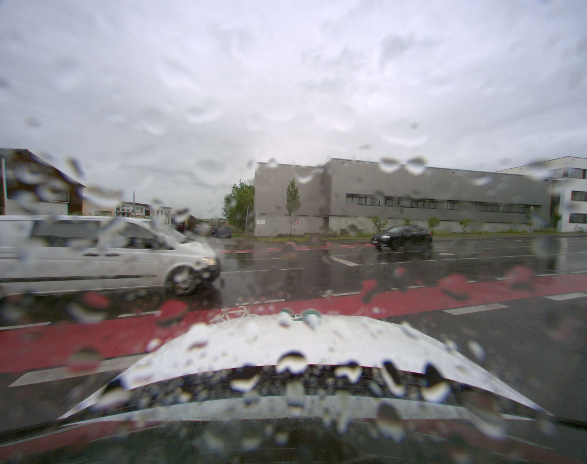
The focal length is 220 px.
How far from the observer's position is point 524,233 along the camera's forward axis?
90.5 feet

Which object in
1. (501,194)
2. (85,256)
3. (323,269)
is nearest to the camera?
(85,256)

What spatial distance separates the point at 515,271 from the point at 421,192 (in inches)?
1025

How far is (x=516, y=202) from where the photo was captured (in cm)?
3402

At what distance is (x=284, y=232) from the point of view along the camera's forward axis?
33.4 meters

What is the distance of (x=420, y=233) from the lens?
1486 centimetres

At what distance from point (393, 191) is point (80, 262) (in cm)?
3197

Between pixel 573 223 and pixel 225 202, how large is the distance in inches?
3256

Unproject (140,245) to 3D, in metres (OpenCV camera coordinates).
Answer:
(-3.51, 0.33, 4.92)

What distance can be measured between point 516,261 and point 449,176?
26.2 meters

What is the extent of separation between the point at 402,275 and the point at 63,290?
8671mm

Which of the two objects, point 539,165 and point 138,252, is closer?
point 138,252

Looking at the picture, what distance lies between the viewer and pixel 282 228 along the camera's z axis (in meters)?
33.3

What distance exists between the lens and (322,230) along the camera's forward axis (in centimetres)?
3359

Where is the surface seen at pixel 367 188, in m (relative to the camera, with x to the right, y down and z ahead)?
(9.55, -5.69, 29.80)

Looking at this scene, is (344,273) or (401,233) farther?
(401,233)

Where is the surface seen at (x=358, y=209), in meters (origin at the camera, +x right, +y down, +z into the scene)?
(8.20, -2.81, 29.75)

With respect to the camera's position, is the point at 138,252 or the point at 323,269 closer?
the point at 138,252

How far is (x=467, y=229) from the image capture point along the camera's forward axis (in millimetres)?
30592

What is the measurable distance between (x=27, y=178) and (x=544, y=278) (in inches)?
1449

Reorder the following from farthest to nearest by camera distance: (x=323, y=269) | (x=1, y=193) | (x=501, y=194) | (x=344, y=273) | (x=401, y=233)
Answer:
(x=501, y=194), (x=1, y=193), (x=401, y=233), (x=323, y=269), (x=344, y=273)

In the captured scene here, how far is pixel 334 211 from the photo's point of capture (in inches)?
1148

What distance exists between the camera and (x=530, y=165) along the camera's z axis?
136 feet
